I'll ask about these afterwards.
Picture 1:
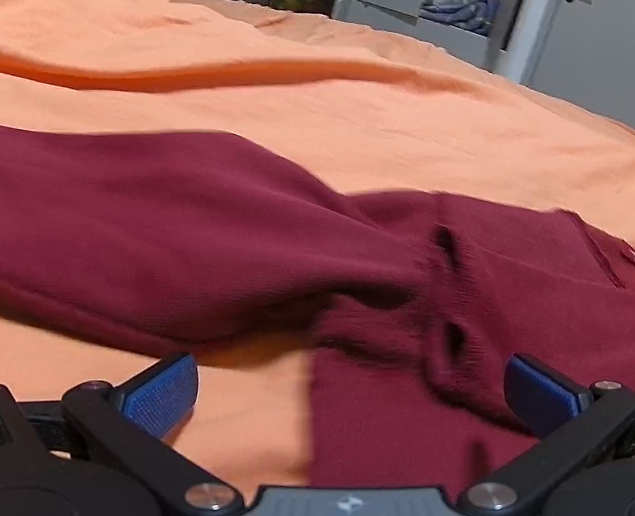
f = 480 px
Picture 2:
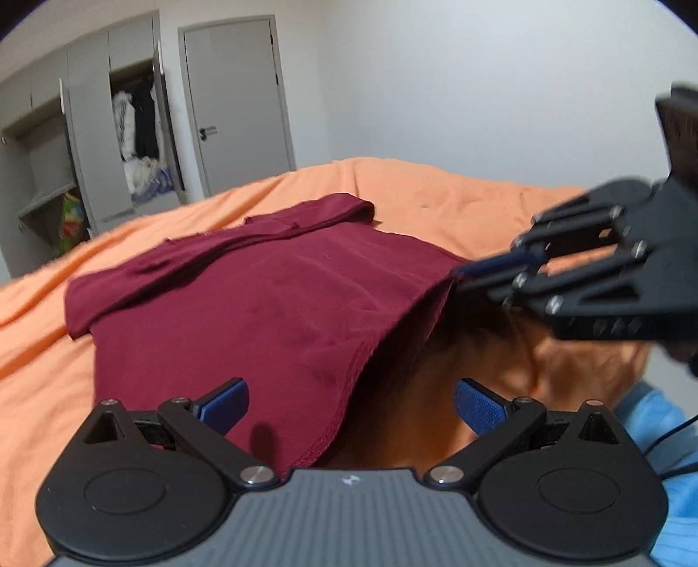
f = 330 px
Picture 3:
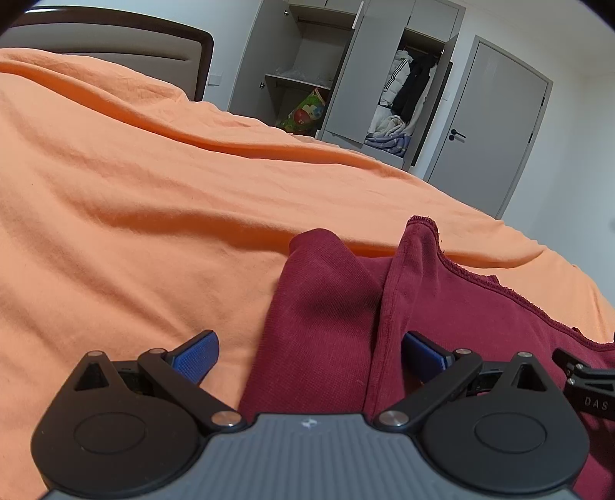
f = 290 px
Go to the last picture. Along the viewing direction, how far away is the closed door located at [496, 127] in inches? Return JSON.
{"estimate_in": 79.5}
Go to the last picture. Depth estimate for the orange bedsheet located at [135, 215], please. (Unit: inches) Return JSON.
{"estimate_in": 6.3}
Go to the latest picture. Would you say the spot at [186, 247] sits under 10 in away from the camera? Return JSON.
{"estimate": true}
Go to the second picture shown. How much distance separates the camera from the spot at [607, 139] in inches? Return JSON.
{"estimate_in": 34.2}
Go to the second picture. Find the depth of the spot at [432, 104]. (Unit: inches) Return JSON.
{"estimate_in": 63.9}
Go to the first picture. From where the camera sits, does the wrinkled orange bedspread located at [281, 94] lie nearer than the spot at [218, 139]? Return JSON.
{"estimate": false}
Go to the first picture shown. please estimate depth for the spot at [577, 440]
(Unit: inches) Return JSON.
{"estimate_in": 2.9}
